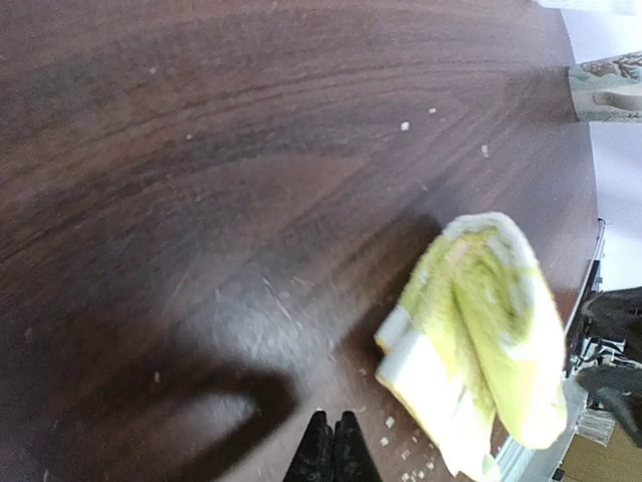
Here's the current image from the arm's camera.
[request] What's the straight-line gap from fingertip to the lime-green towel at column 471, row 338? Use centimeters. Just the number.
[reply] 6.3
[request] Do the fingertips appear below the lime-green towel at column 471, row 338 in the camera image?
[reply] yes
